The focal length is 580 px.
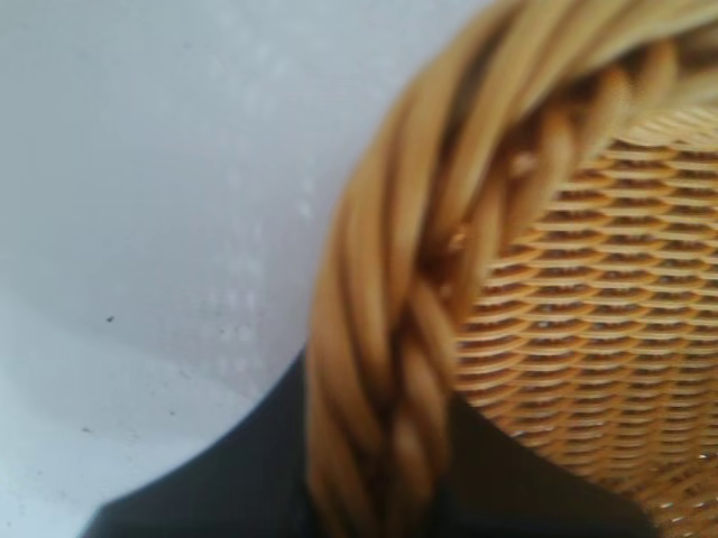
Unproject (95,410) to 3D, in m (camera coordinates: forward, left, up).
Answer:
(0.166, 0.077, -0.046)

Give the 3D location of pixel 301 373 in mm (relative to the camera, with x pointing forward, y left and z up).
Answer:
(99, 11, -21)

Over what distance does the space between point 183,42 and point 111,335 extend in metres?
0.080

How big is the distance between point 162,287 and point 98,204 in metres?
0.028

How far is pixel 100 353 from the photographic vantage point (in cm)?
16.0

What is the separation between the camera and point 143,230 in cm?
15.2

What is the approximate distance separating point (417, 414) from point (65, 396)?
11.9 cm

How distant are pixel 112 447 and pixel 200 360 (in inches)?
1.44

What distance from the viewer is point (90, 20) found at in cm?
13.2

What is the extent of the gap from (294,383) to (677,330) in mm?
136

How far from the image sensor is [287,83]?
0.484 ft

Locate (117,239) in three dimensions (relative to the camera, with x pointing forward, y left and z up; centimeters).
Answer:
(15.1, 6.4, 0.3)

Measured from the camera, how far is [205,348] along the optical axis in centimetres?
17.0

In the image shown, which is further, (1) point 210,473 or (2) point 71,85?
(2) point 71,85

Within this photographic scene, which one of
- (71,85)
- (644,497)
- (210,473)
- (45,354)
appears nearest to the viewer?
(210,473)

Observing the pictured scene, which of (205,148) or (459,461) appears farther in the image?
(205,148)

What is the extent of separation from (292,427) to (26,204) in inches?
3.96

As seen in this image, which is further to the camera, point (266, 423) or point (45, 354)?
point (45, 354)

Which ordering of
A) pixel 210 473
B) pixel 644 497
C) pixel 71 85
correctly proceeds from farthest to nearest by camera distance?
pixel 644 497
pixel 71 85
pixel 210 473

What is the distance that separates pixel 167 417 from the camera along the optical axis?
0.571 feet

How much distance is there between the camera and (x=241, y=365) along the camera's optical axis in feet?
0.576

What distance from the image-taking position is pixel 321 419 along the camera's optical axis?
0.086 meters

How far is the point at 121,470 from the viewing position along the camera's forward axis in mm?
176
